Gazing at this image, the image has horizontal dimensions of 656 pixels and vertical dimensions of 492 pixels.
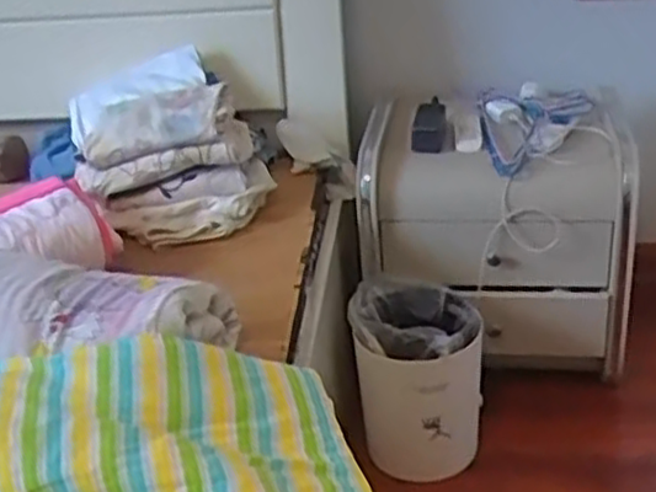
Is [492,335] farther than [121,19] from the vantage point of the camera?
No

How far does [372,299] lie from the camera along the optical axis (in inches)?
58.09

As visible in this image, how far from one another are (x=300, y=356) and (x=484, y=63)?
902 mm

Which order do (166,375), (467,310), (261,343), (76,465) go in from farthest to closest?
(467,310), (261,343), (166,375), (76,465)

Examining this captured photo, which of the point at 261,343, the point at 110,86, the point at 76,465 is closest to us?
the point at 76,465

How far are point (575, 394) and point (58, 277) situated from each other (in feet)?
3.264

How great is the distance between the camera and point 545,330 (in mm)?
1562

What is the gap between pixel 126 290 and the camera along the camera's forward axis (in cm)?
106.0

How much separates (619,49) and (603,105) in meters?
0.162

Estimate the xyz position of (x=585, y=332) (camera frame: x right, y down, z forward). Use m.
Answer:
(0.482, 0.163, 1.590)

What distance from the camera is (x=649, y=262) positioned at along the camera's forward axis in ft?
6.185

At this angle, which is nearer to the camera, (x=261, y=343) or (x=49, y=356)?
(x=49, y=356)

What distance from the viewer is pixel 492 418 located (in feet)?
5.047

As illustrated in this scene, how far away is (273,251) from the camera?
4.608ft

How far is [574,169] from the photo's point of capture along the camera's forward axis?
1.477 meters

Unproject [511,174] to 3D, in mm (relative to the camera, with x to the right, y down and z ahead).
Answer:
(323, -127, 1499)

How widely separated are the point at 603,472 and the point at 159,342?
0.848 m

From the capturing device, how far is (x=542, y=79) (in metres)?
1.773

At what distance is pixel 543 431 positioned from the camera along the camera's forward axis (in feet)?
4.996

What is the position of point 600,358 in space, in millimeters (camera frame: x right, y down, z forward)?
(510, 211, 1590)

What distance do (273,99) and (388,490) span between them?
2.601 feet

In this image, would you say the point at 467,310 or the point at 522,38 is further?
the point at 522,38

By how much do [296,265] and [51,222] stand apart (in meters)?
0.371
